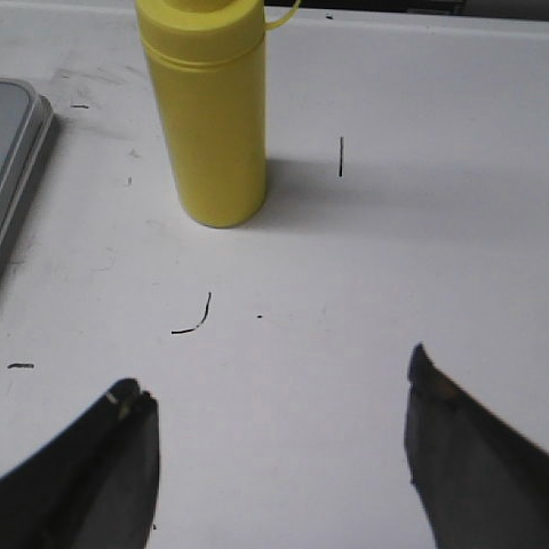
Lining up the fingers on the bottle near column 204, row 45 means moving them 0.033 m to the left and 0.073 m up.
As far as I can tell, the bottle near column 204, row 45 is 0.257 m from the camera.
